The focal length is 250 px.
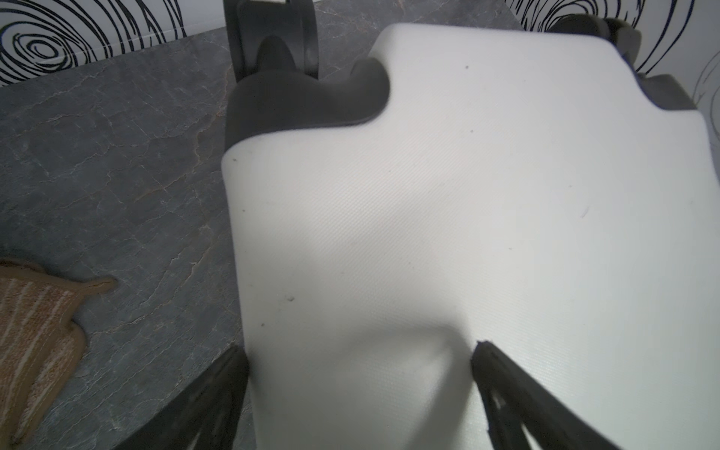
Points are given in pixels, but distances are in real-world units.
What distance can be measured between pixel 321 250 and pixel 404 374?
5.4 cm

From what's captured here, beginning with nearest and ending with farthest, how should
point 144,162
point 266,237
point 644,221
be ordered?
point 266,237 → point 644,221 → point 144,162

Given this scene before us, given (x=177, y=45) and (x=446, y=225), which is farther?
(x=177, y=45)

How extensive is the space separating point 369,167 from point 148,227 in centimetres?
28.1

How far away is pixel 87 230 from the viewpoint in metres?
0.253

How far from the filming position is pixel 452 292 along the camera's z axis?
101 mm

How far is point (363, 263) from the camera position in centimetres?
9.8

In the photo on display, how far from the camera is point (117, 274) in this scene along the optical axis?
251mm

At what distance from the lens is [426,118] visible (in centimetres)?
11.5

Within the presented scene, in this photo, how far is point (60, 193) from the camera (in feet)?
0.834

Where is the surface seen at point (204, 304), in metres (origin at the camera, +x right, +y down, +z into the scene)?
(-0.162, 0.077, 0.265)

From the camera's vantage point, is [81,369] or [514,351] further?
[81,369]

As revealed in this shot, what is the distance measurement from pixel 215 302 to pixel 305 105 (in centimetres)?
24.1

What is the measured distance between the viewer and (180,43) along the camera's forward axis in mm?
324

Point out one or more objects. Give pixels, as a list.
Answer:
- brown cloth [34,330]

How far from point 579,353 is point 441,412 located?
0.205ft

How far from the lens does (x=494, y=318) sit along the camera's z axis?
4.00 inches

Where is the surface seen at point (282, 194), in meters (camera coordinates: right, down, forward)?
(-0.029, -0.012, 0.098)
